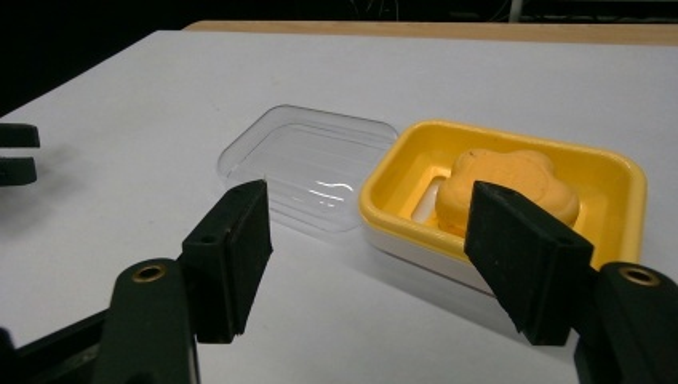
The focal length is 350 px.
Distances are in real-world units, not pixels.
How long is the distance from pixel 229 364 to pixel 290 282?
5.3 centimetres

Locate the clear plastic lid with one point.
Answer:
(309, 164)

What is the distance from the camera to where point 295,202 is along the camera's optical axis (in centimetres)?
25.4

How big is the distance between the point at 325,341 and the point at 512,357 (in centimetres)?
8.9

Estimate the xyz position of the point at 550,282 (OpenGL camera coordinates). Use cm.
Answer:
(4.2, -1.8, -6.9)

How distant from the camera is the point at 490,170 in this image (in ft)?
0.578

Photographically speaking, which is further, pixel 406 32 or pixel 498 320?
pixel 406 32

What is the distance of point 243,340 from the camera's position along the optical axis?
189mm

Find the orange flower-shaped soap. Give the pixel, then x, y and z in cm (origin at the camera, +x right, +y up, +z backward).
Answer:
(507, 168), at (8.5, 1.1, -17.4)

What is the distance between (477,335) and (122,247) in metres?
0.248

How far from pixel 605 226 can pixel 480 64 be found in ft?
0.680

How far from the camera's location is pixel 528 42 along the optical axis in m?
0.342

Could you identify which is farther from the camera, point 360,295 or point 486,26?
point 486,26

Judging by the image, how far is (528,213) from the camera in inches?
3.09

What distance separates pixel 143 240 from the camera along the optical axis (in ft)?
0.849

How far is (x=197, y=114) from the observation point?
14.77 inches

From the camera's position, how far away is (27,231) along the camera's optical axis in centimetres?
29.4

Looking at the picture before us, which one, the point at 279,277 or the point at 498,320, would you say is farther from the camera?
the point at 279,277

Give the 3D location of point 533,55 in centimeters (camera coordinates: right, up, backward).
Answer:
(18.3, 12.8, -32.4)
